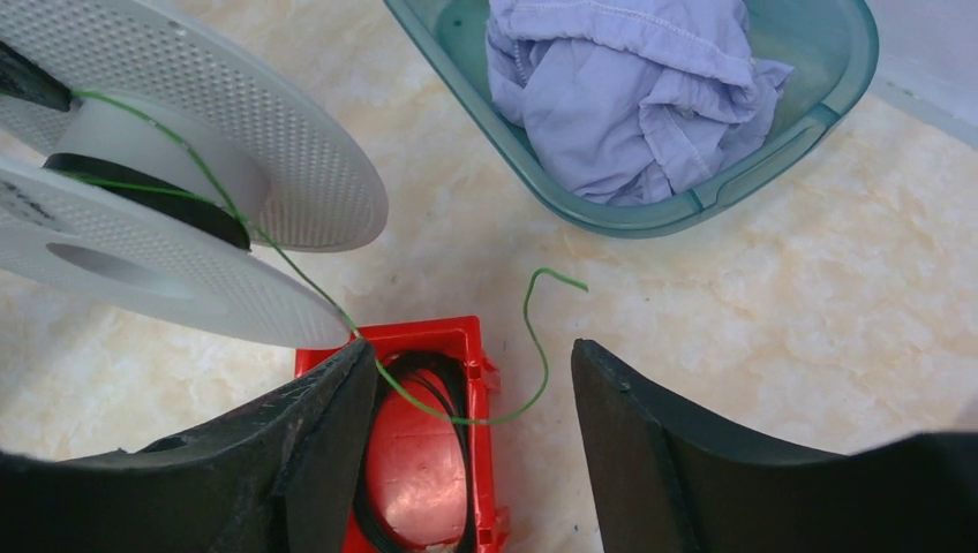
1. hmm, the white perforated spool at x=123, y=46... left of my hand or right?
left
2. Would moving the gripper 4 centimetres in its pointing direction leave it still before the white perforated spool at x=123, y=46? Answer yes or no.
yes
